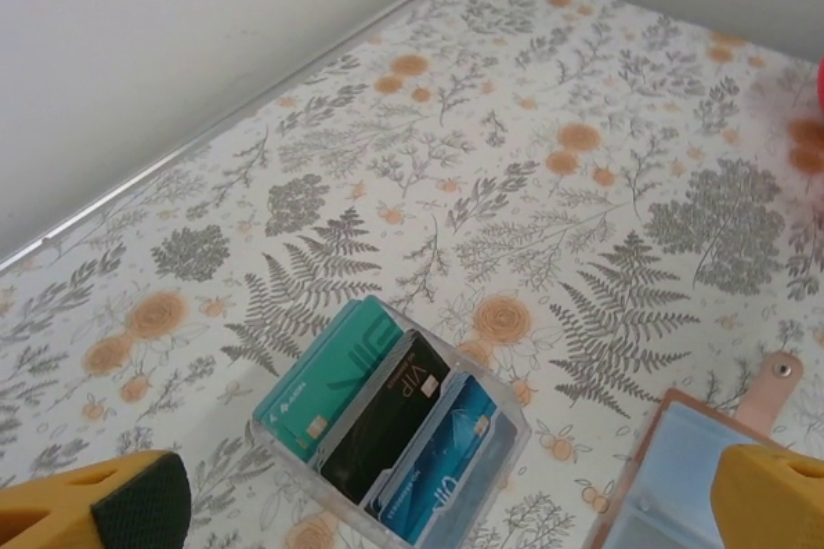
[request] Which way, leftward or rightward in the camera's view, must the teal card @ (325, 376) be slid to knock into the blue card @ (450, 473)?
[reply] rightward
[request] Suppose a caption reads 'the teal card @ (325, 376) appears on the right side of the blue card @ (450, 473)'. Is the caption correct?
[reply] no
